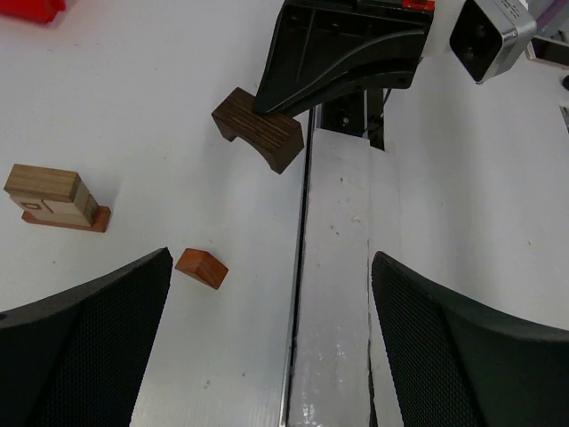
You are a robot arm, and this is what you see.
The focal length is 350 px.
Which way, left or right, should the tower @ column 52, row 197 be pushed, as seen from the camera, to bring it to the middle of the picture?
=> Right.
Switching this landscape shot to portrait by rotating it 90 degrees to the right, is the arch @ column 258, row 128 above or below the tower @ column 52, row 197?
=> Below.
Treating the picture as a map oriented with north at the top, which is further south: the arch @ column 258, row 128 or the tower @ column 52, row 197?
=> The tower.
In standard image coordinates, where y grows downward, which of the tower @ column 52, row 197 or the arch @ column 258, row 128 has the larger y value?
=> The tower.
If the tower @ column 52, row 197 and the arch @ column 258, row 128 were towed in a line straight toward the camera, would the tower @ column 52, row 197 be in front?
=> No.
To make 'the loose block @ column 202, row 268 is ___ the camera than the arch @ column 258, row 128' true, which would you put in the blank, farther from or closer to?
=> Farther from.
